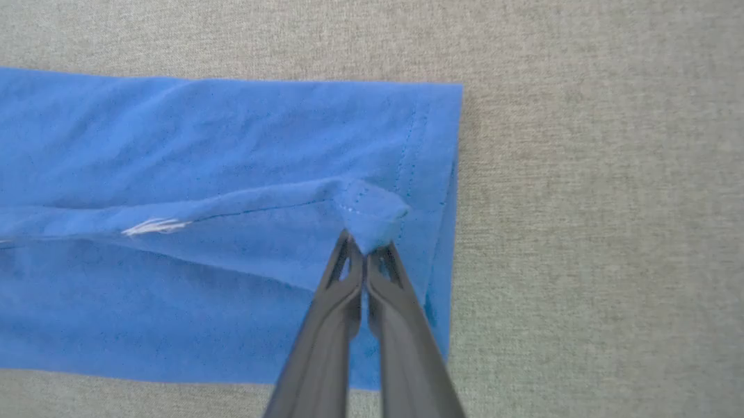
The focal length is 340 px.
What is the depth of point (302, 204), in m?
0.139
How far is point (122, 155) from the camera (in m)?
0.157
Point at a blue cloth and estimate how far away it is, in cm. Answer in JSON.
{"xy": [142, 201], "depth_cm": 15.5}
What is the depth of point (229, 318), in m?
0.145
